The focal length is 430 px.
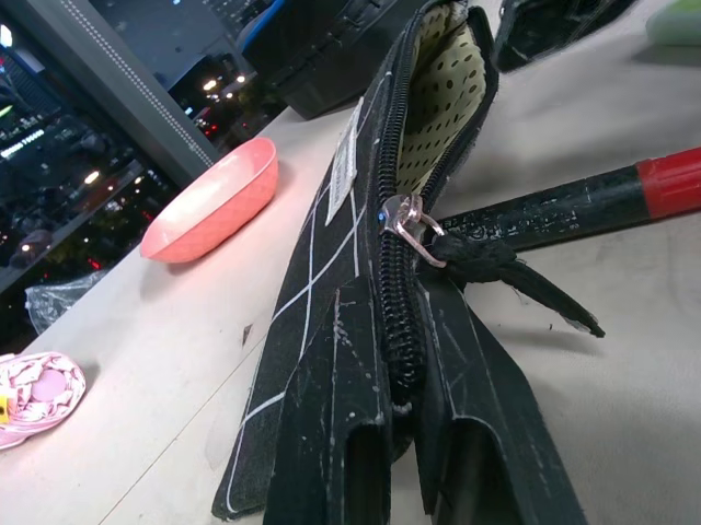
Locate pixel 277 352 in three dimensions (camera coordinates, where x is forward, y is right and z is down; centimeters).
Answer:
(15.6, -2.6, 3.2)

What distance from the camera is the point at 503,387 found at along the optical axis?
61 millimetres

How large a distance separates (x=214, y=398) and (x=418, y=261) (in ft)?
0.506

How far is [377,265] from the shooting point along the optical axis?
0.084 m

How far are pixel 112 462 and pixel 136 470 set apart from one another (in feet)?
0.094

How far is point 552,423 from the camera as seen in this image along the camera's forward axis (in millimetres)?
101

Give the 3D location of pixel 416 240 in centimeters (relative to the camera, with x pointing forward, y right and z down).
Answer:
(8.7, 1.3, -0.5)

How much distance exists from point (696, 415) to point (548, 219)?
7.3cm

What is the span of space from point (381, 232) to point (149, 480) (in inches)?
6.45

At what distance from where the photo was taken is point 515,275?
9.1cm

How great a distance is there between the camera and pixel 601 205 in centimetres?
13.4

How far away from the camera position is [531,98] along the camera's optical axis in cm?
22.8

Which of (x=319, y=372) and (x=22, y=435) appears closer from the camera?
(x=319, y=372)

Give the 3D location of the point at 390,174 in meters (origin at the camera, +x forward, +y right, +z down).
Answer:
(0.108, 0.010, -0.023)

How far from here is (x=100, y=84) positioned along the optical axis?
62.8 cm

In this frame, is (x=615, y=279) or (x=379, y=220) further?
(x=615, y=279)

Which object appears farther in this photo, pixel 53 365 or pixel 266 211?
pixel 266 211

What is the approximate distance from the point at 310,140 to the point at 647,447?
41.8 centimetres

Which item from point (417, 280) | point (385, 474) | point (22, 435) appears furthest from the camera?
point (22, 435)

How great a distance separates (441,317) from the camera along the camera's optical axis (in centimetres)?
7.1

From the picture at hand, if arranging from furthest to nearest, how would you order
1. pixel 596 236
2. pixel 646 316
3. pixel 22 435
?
pixel 22 435, pixel 596 236, pixel 646 316

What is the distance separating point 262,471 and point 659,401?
10.2cm

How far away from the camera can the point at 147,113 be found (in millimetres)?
690
